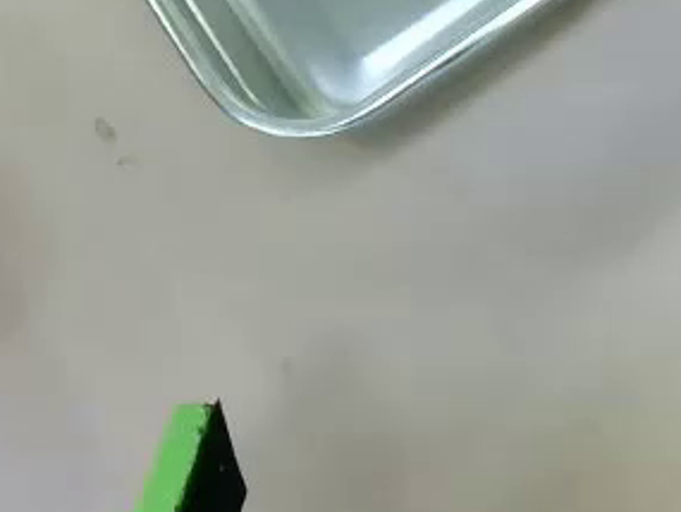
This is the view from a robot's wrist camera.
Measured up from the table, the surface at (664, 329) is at 0.0 cm.
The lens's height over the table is 23.7 cm.
